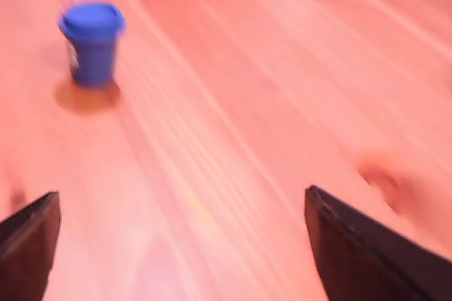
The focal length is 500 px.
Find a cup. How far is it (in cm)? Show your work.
Location: (93, 24)
Endpoints: (86, 2), (107, 84)
Size in the image = √((107 − 86)² + (84 − 2)²) = 85 px
Real size ≈ 4.8 cm
Depth = focal length × real size ÷ size in the image = 500 × 4.8 ÷ 85 = 28.2 cm
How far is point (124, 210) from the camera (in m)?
0.22
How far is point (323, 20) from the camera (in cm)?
38.2
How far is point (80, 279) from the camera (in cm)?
19.3
